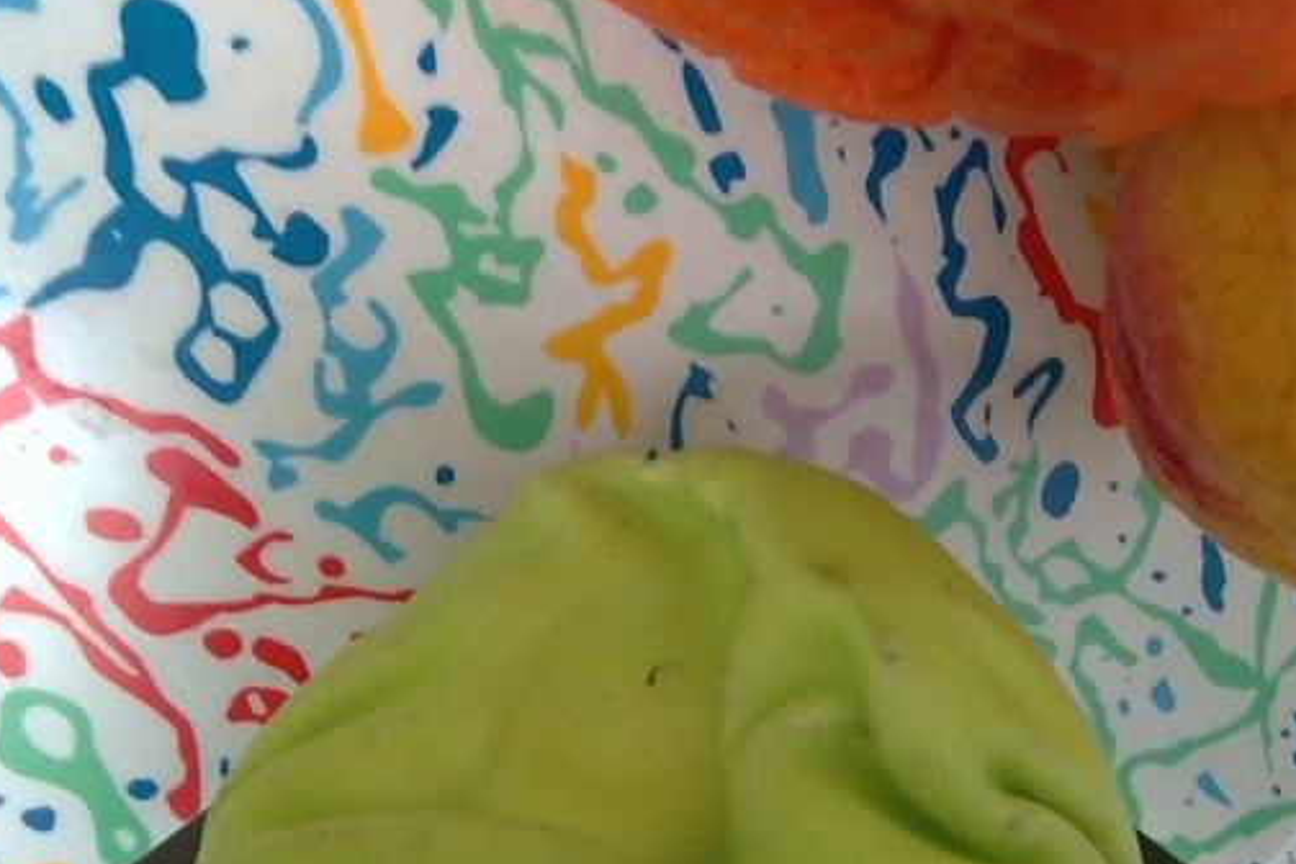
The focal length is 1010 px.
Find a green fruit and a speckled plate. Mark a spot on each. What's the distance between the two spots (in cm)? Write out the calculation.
Green fruit: at (700, 772), depth: about 7.1 cm
Speckled plate: at (253, 219), depth: about 8.5 cm
Gap in the image plane: about 5.6 cm
Depth gap = 8.5 - 7.1 = 1.4 cm
Straight-line distance = sqrt(gap in the image plane^2 + depth gap^2) = sqrt(5.6^2 + 1.4^2) = 5.8 cm
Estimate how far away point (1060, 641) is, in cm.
11.4
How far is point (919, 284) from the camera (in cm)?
9.9
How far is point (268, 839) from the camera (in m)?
0.07
